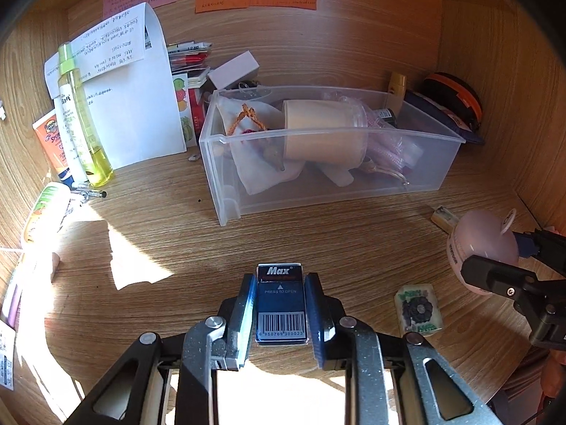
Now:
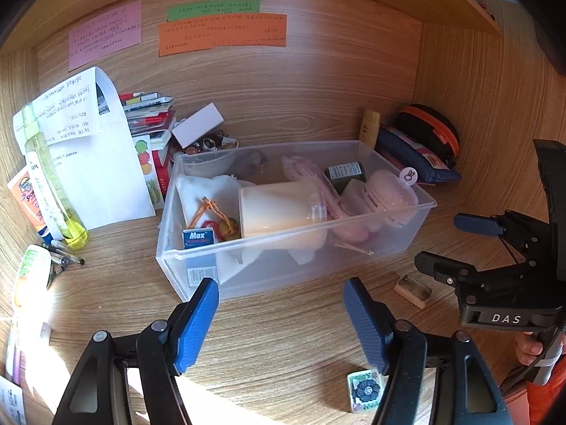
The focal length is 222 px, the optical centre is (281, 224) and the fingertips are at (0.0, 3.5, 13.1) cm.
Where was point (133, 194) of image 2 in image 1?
[166, 129]
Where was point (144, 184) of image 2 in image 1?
[178, 119]
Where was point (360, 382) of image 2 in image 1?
[412, 299]
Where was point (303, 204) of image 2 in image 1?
[344, 114]
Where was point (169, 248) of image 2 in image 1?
[213, 134]
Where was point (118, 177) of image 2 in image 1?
[153, 110]
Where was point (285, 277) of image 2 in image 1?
[322, 197]
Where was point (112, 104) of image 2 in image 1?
[154, 40]
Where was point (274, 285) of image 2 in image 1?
[311, 202]
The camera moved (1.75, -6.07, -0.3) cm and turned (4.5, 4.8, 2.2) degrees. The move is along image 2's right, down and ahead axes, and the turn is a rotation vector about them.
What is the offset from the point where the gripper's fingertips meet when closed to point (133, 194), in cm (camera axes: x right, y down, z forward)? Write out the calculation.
Same point in image 1: (166, 129)
Lens distortion: too large to triangulate
Depth by eye ≈ 24.4 cm
Right of the camera ≈ -19.5 cm
Down from the camera ≈ -3.9 cm
From the fingertips = (right, down, depth) − fingertips = (-19.5, -3.9, 24.4) − (0.0, 3.5, 13.1) = (-19.5, -7.4, 11.3) cm
Is that point where the fingertips would close? no
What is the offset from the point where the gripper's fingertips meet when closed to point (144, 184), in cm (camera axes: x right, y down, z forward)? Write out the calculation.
Same point in image 1: (178, 119)
Lens distortion: too large to triangulate
Depth by eye ≈ 24.1 cm
Right of the camera ≈ -17.5 cm
Down from the camera ≈ -5.1 cm
From the fingertips = (right, down, depth) − fingertips = (-17.5, -5.1, 24.1) − (0.0, 3.5, 13.1) = (-17.5, -8.6, 11.0) cm
Is that point where the fingertips would close? no
